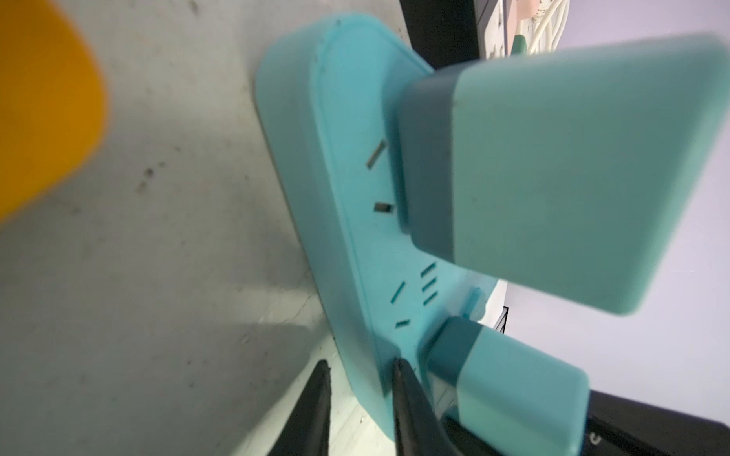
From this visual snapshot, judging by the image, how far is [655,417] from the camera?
9.1 centimetres

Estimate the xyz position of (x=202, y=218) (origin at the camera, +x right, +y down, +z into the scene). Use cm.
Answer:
(-4.0, -0.2, 6.5)

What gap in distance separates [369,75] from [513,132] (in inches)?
1.33

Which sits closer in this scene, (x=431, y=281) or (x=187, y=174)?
(x=187, y=174)

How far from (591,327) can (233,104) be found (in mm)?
784

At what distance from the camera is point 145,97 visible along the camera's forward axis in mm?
53

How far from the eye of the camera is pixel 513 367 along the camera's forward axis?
8.7 centimetres

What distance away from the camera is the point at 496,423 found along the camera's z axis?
0.085m

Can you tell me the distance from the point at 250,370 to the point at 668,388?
32.65 inches

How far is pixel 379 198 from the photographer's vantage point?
0.073m

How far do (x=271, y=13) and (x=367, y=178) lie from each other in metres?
0.049

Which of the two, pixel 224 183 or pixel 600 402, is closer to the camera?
pixel 224 183

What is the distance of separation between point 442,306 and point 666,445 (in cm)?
7.7

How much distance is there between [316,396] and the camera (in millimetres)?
76

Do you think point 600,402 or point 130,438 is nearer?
point 130,438

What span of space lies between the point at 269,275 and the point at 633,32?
0.809 m

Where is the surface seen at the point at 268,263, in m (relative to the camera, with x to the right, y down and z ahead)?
(-0.030, 0.010, 0.083)

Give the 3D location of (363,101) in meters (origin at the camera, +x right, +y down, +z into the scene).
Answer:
(0.000, -0.028, 0.062)

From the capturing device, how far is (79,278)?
0.164 feet

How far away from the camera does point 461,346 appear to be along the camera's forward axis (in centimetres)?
9.7

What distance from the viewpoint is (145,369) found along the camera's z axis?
61 mm
